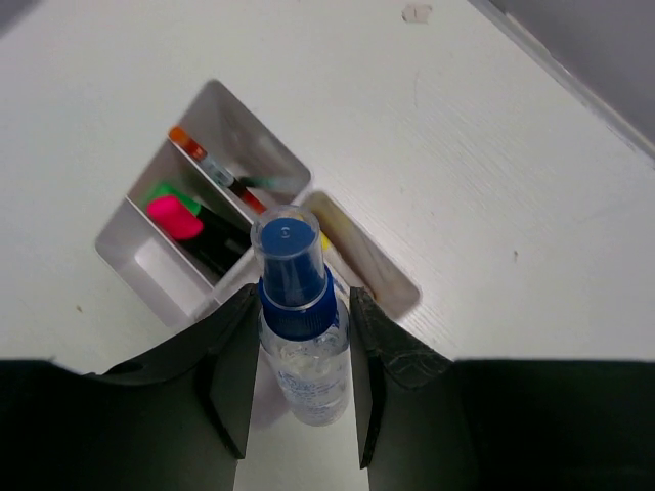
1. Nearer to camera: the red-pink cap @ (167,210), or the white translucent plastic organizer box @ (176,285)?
The red-pink cap.
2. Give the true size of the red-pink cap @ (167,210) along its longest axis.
38 millimetres.
